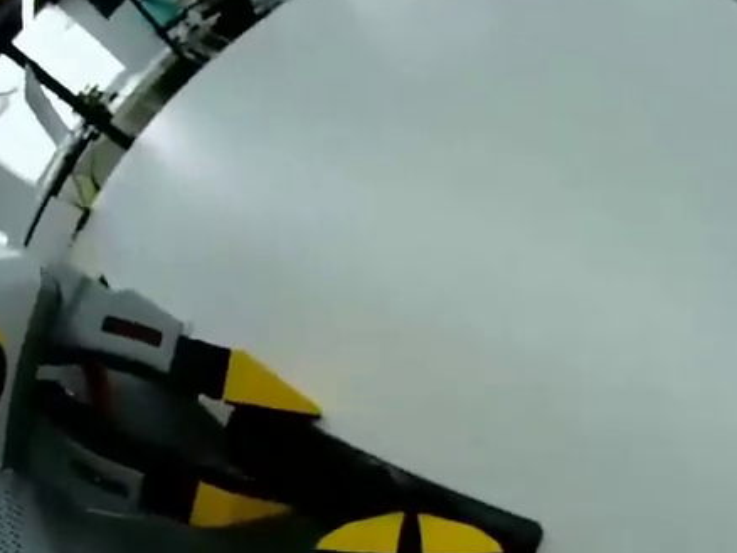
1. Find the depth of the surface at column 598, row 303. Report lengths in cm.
13
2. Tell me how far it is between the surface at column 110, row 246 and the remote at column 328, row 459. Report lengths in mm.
416
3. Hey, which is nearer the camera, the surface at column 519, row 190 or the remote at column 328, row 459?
remote at column 328, row 459
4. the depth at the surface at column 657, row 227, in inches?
5
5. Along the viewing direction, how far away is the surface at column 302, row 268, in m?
0.20
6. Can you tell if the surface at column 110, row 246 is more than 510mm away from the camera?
no
